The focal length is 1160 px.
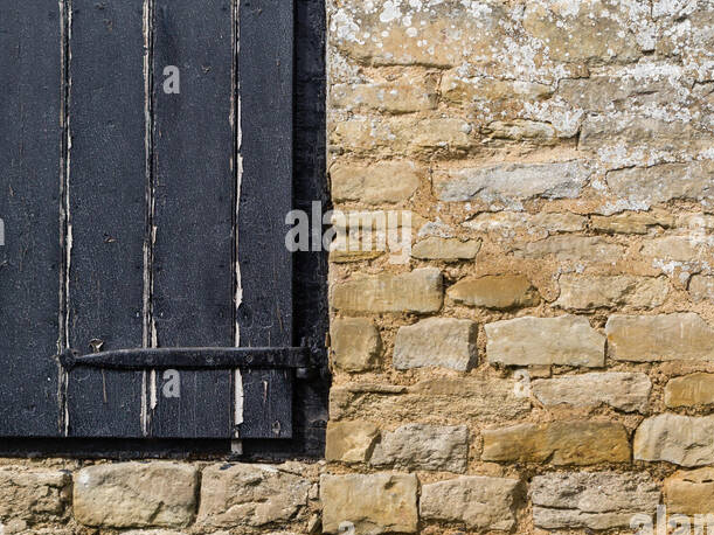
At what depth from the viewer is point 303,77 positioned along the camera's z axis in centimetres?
307

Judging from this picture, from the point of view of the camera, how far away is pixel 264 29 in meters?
3.05

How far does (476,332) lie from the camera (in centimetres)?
293

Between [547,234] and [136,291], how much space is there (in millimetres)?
1081

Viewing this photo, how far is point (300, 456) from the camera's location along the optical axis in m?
3.04

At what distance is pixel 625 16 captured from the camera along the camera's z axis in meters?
2.92

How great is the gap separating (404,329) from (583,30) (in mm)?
879

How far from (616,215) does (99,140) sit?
4.45ft

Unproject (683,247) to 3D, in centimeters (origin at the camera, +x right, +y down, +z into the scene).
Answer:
(81, -5, 289)

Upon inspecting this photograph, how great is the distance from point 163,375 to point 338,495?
56 centimetres

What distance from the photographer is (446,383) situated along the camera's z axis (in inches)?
115

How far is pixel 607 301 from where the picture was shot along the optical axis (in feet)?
9.53

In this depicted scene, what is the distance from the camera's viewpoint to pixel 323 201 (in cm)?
307

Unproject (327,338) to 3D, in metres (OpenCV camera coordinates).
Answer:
(-0.08, 0.19, 3.04)

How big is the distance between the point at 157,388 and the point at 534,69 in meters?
1.27

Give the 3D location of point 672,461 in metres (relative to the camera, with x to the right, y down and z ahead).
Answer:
(0.78, 0.48, 2.86)

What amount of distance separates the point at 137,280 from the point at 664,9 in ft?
4.98

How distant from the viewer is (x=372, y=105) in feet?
9.70
